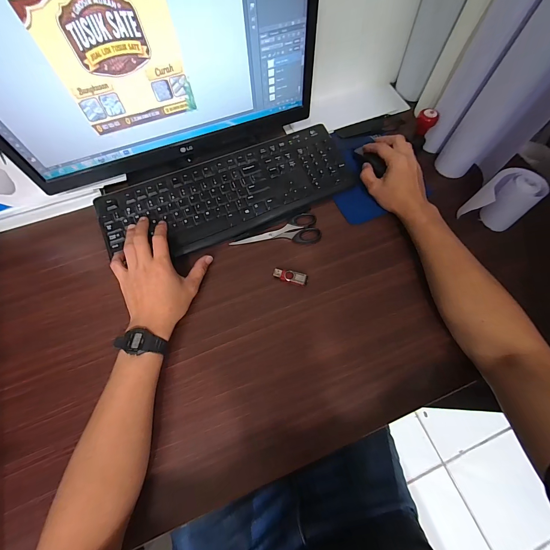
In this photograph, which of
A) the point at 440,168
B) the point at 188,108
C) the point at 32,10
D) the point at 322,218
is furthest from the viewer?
the point at 440,168

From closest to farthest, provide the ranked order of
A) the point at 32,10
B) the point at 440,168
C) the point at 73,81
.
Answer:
the point at 32,10 → the point at 73,81 → the point at 440,168

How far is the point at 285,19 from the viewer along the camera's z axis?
1.183ft

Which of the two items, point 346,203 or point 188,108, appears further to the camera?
point 346,203

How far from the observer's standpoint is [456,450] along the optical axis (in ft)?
3.30

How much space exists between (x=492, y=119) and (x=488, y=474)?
108.5cm

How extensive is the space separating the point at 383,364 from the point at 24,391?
1.696ft

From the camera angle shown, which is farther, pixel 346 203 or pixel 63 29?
pixel 346 203

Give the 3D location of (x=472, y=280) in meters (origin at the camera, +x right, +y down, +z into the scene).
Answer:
(0.270, 0.007, 0.382)

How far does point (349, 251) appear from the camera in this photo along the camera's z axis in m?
0.47

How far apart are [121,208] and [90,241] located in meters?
0.18

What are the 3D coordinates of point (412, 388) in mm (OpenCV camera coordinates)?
(195, 161, 397)

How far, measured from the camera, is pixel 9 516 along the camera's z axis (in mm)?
335

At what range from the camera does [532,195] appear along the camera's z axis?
1.394 feet

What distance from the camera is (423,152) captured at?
57.6cm

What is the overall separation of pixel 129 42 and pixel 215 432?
48.4 cm

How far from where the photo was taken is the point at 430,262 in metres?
0.43

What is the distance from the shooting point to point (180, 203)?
484 mm

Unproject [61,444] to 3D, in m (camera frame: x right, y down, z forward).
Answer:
(-0.285, 0.226, 0.374)

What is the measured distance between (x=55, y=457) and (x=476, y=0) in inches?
35.04

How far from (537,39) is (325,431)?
22.56 inches

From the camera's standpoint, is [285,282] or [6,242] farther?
[6,242]

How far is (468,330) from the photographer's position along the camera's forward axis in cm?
37.1
